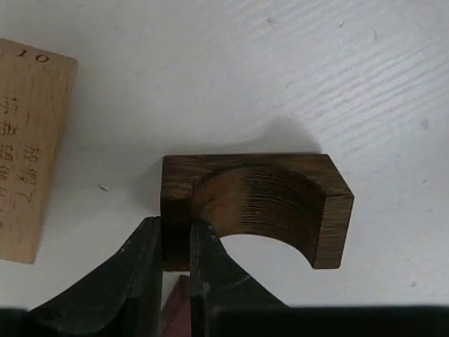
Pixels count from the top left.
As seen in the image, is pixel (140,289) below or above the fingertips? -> below
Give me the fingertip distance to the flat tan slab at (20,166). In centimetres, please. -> 5.3 centimetres
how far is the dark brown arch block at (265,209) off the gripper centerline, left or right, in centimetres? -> 3.1 centimetres to the right
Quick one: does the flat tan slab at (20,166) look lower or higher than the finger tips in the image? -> higher
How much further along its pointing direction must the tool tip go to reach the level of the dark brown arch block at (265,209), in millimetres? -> 10 millimetres
